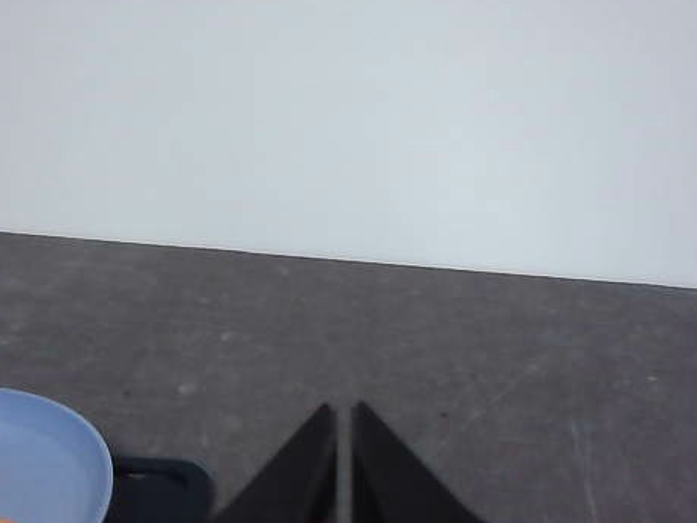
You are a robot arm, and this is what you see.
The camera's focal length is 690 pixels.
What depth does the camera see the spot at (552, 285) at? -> Approx. 30.8 inches.
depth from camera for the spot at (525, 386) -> Approx. 22.2 inches.
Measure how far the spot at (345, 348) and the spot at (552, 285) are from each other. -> Approx. 12.0 inches.
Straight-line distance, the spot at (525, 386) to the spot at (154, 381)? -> Approx. 11.6 inches.
